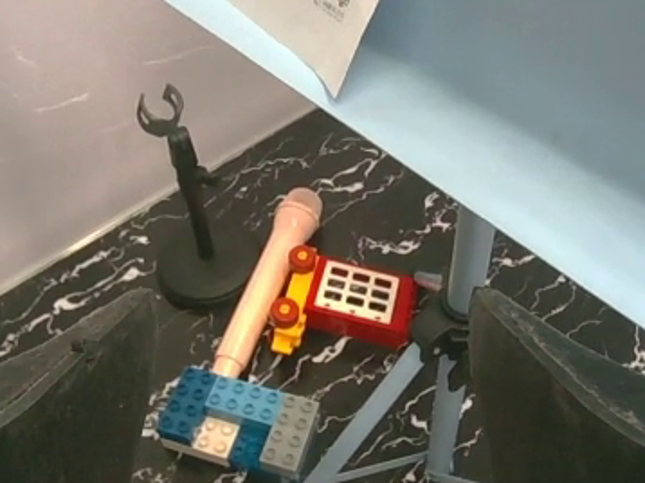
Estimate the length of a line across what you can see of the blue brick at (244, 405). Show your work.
Physical span ≈ 6.3 cm
Edge pixels: (209, 394), (276, 415)
Span in pixels = √((276 - 209)² + (415 - 394)²) = 70 px
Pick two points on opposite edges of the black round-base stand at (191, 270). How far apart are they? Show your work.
Physical span ≈ 10.3 cm
Edge pixels: (157, 274), (254, 264)
Span in pixels = √((254 - 157)² + (274 - 264)²) = 98 px
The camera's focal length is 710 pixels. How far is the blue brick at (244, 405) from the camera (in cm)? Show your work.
Distance = focal length × physical span / span in pixels = 710 × 6.3 / 70 = 63.9 cm
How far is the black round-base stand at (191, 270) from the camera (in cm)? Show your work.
Distance = focal length × physical span / span in pixels = 710 × 10.3 / 98 = 74.6 cm
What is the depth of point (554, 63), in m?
0.199
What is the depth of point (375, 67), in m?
0.244
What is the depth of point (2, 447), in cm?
7.7
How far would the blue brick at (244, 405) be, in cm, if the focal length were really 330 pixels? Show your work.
Distance = focal length × physical span / span in pixels = 330 × 6.3 / 70 = 29.7 cm
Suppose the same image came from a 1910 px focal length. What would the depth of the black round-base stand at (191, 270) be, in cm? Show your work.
Distance = focal length × physical span / span in pixels = 1910 × 10.3 / 98 = 200.7 cm
